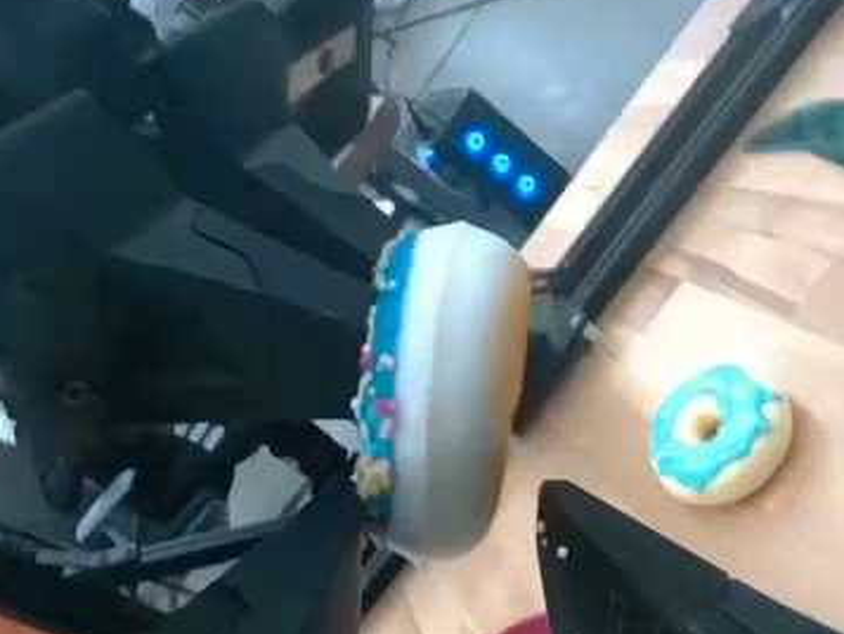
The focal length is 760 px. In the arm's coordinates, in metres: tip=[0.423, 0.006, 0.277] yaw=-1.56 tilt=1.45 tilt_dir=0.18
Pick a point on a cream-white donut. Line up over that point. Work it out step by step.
Cream-white donut: at (445, 353)
Spot straight below the gripper: (466, 514)
Error right in the image ≈ 0.017 m (measured in the arm's xy plane; from this camera angle, the point appears left of the landing spot)
Error up in the image ≈ 0.003 m
Image right, in the arm's axes = (cos(yaw), sin(yaw)) = (cos(-1.56), sin(-1.56)) = (0.011, -1.000)
Image up, in the arm's axes = (-sin(yaw), cos(yaw)) = (1.000, 0.011)
Move = error right · image right + error up · image up = 0.017 · (0.011, -1.000) + 0.003 · (1.000, 0.011) = (0.003, -0.017) m
Target = tip + move = (0.423, 0.006) + (0.003, -0.017) = (0.426, -0.011) m
Length of the move = √(0.003² + (-0.017)²) = 0.017 m
Lined up before the move (within 0.02 m)? 0.017 < 0.02, so yes
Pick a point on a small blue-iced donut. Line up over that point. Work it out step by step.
Small blue-iced donut: at (722, 424)
Spot straight below the gripper: (466, 514)
Error right in the image ≈ -0.032 m (measured in the arm's xy plane; from this camera angle, the point appears right of the landing spot)
Error up in the image ≈ 0.261 m
Image right, in the arm's axes = (cos(yaw), sin(yaw)) = (cos(-1.56), sin(-1.56)) = (0.011, -1.000)
Image up, in the arm's axes = (-sin(yaw), cos(yaw)) = (1.000, 0.011)
Move = error right · image right + error up · image up = -0.032 · (0.011, -1.000) + 0.261 · (1.000, 0.011) = (0.261, 0.035) m
Target = tip + move = (0.423, 0.006) + (0.261, 0.035) = (0.684, 0.041) m
Length of the move = √(0.261² + 0.035²) = 0.263 m
Lined up before the move (within 0.02 m)? 0.263 ≥ 0.02, so no
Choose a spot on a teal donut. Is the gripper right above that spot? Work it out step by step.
Teal donut: at (691, 462)
Spot straight below the gripper: (466, 514)
Error right in the image ≈ -0.058 m (measured in the arm's xy plane; from this camera angle, the point appears right of the landing spot)
Error up in the image ≈ 0.256 m
Image right, in the arm's axes = (cos(yaw), sin(yaw)) = (cos(-1.56), sin(-1.56)) = (0.011, -1.000)
Image up, in the arm's axes = (-sin(yaw), cos(yaw)) = (1.000, 0.011)
Move = error right · image right + error up · image up = -0.058 · (0.011, -1.000) + 0.256 · (1.000, 0.011) = (0.255, 0.061) m
Target = tip + move = (0.423, 0.006) + (0.255, 0.061) = (0.678, 0.067) m
Length of the move = √(0.255² + 0.061²) = 0.262 m
Lined up (within 0.02 m)? 0.262 ≥ 0.02, so no
